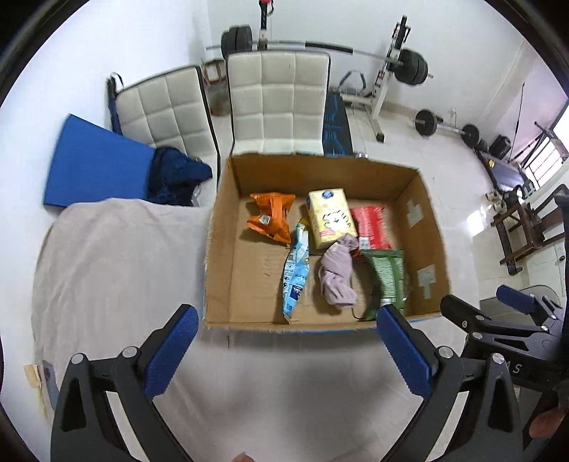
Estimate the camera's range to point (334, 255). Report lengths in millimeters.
It's 330 mm away.
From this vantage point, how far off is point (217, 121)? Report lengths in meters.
Maybe 1.539 m.
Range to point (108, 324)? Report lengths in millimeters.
About 292 mm from the camera.
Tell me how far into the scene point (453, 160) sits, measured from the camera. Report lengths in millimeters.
Estimated at 1560 mm.
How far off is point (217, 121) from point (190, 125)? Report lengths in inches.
Close to 39.1 in.
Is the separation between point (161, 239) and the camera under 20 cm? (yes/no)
No
